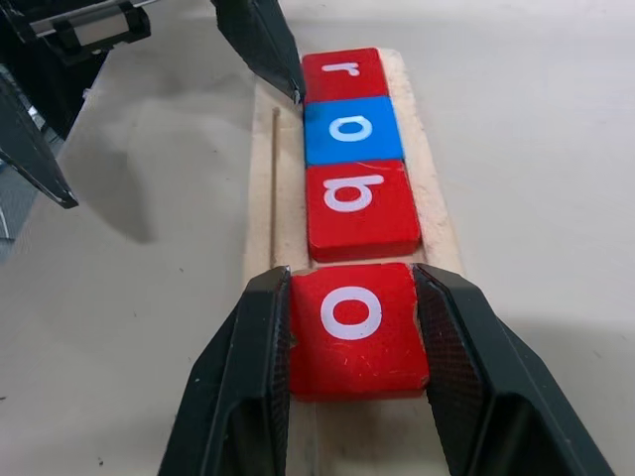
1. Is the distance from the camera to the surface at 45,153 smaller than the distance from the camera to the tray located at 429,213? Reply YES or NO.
YES
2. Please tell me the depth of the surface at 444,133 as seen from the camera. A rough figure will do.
143 mm
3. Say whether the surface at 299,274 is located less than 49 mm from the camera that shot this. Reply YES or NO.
NO
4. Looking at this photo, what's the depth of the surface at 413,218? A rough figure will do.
111 mm
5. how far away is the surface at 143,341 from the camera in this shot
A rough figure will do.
106 mm
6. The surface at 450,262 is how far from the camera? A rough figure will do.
110 mm
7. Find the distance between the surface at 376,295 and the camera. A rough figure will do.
94 mm
